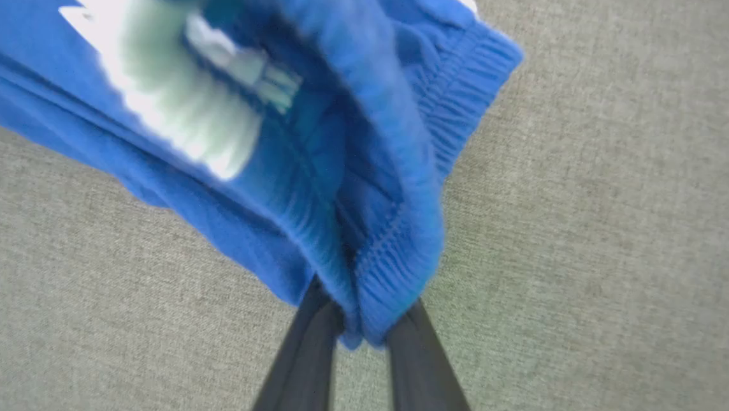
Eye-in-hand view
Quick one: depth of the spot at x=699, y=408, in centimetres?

About 12.6 cm

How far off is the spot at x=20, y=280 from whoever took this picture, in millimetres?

About 126 mm

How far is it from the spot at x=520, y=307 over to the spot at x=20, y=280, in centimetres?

About 20.7 cm

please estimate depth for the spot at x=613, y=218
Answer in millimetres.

About 122 mm

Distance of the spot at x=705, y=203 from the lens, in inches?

About 4.9 in

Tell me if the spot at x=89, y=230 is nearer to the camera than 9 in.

Yes

